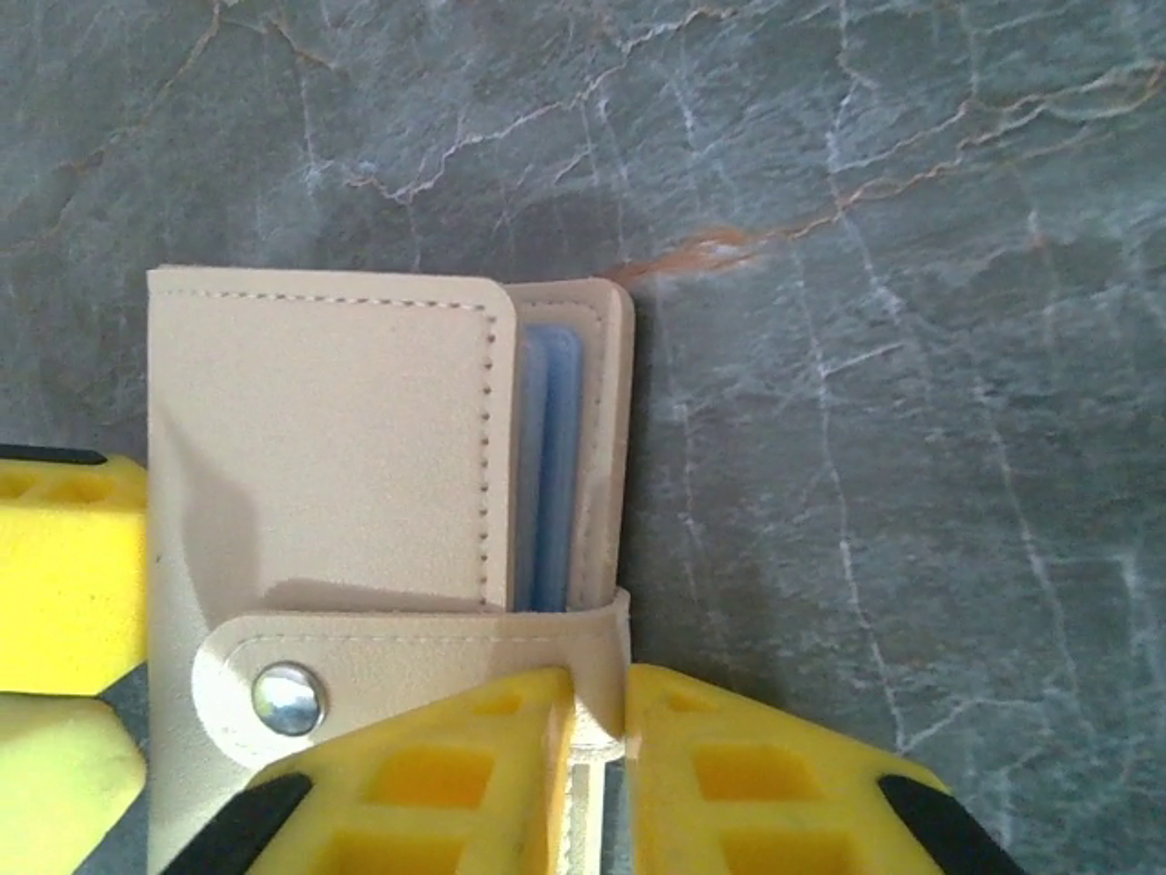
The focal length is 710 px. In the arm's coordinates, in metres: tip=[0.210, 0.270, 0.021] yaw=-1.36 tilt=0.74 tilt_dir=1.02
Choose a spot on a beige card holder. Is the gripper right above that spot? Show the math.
Beige card holder: pixel (334, 411)
Going straight down, the gripper lands at: (593, 699)
Offset right in the picture ≈ -0.025 m
Offset up in the picture ≈ 0.038 m
Picture right, in the arm's axes = (cos(yaw), sin(yaw)) = (cos(-1.36), sin(-1.36)) = (0.209, -0.978)
Picture up, in the arm's axes = (-sin(yaw), cos(yaw)) = (0.978, 0.209)
Move = offset right · picture right + offset up · picture up = -0.025 · (0.209, -0.978) + 0.038 · (0.978, 0.209) = (0.032, 0.032) m
New position = tip + move = (0.210, 0.270) + (0.032, 0.032) = (0.242, 0.302) m
Length of the move = √(0.032² + 0.032²) = 0.045 m
Lined up (within 0.02 m)? 0.045 ≥ 0.02, so no
